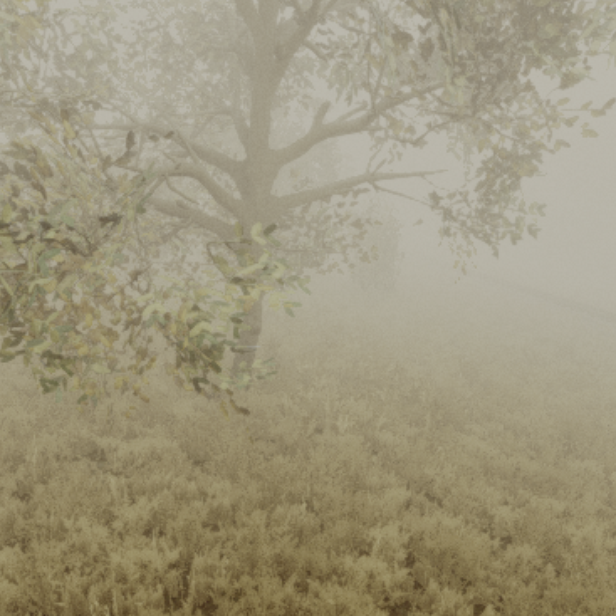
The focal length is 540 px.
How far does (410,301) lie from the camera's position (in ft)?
75.1

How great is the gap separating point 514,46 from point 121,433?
728cm

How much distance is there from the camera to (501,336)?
20.1 m

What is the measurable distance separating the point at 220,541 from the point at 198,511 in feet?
2.60

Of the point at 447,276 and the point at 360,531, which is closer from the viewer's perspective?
the point at 360,531

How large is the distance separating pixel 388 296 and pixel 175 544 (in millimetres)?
18038

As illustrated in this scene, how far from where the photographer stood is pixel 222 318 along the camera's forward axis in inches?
245

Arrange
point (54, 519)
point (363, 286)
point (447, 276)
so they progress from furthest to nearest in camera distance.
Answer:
point (447, 276) > point (363, 286) > point (54, 519)

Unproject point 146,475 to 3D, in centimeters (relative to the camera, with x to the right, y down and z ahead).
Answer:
(-197, 209, 652)

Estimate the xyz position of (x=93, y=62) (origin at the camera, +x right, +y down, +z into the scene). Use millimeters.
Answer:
(-3671, -4117, 10452)

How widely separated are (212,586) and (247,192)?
659 cm

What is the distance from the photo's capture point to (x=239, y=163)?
966cm

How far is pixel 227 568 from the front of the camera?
16.1ft

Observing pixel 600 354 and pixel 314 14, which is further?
pixel 600 354

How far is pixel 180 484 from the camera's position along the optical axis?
624 cm

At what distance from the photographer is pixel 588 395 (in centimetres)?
1198

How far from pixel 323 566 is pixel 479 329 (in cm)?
1502

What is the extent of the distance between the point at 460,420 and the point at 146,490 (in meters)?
5.96

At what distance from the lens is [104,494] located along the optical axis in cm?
596

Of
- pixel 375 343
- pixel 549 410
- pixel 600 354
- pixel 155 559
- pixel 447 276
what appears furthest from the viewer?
pixel 447 276

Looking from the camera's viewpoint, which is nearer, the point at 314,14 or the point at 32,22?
the point at 32,22
